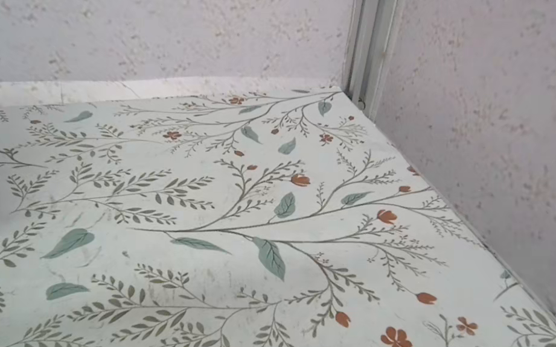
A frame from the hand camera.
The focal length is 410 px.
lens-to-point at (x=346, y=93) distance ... 21 inches
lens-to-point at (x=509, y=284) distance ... 10 inches
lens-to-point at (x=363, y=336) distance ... 8 inches
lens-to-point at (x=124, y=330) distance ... 8 inches
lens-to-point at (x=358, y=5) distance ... 19 inches
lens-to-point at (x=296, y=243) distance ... 11 inches
